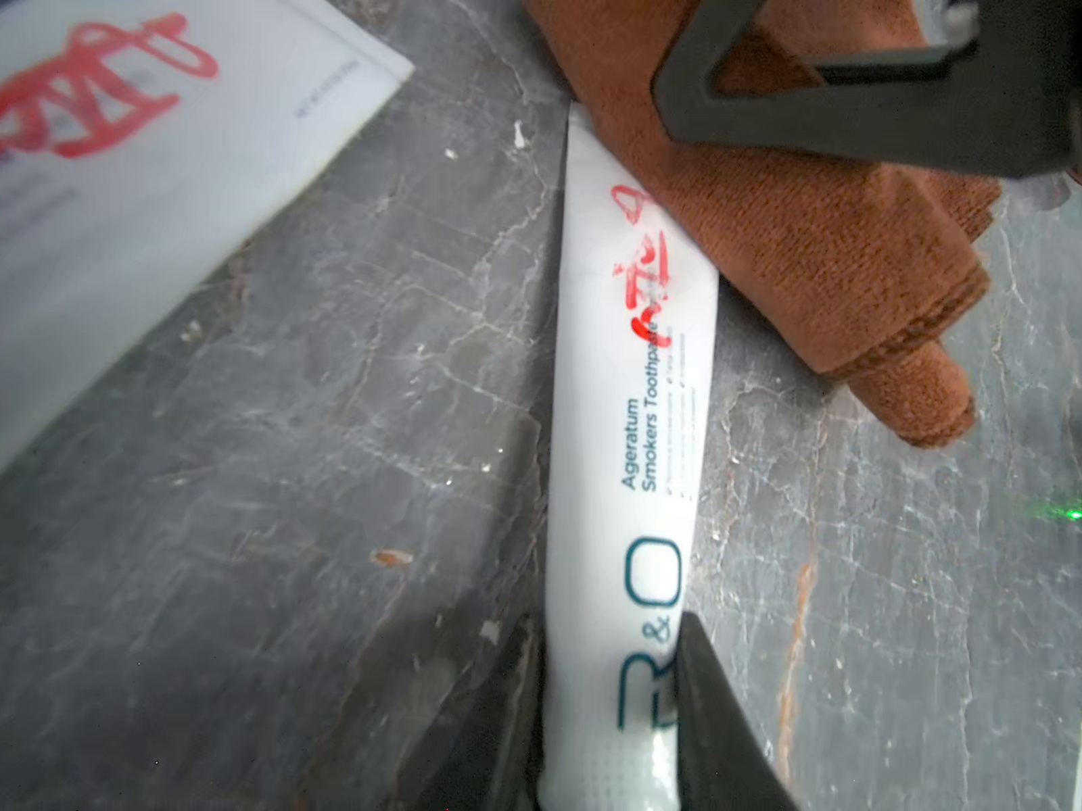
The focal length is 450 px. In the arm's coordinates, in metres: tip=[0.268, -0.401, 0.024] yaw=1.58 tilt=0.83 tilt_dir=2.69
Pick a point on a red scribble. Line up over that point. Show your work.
Red scribble: at (644, 274)
Going straight down, the gripper lands at: (604, 652)
Gap right in the picture ≈ 0.010 m
Gap up in the picture ≈ 0.082 m
Picture right, in the arm's axes = (cos(yaw), sin(yaw)) = (cos(1.58), sin(1.58)) = (-0.009, 1.000)
Picture up, in the arm's axes = (-sin(yaw), cos(yaw)) = (-1.000, -0.009)
Move = gap right · picture right + gap up · picture up = 0.010 · (-0.009, 1.000) + 0.082 · (-1.000, -0.009) = (-0.082, 0.009) m
Target = tip + move = (0.268, -0.401) + (-0.082, 0.009) = (0.186, -0.392) m
Distance to move = √((-0.082)² + 0.009²) = 0.082 m
Lined up already (within 0.02 m)? 0.082 ≥ 0.02, so no
